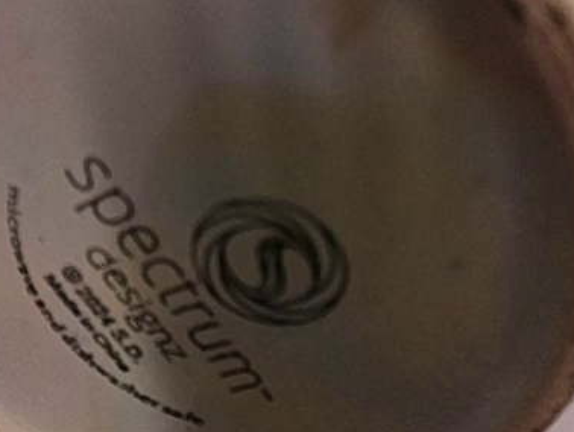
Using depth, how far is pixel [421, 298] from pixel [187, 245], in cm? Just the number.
2.0
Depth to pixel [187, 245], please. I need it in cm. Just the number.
4.3
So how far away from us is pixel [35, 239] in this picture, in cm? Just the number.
4.5
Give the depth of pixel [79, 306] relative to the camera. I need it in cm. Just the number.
4.7
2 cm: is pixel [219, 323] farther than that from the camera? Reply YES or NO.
YES
